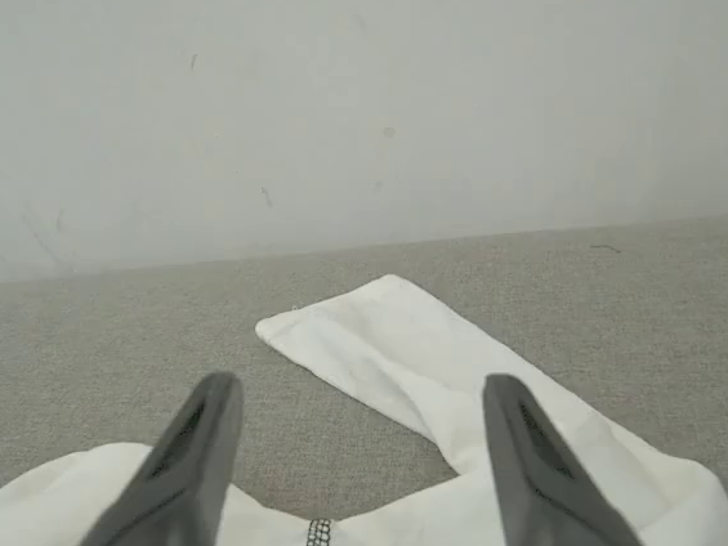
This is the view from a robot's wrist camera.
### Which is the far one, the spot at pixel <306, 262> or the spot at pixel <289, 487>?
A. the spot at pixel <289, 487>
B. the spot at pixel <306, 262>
B

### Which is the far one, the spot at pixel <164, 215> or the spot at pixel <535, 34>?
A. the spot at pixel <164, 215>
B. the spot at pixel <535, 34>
A

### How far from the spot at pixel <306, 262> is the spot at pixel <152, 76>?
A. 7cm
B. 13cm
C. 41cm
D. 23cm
D

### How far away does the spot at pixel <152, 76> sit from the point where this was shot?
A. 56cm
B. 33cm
A

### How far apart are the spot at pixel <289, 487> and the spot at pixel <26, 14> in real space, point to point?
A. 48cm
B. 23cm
A

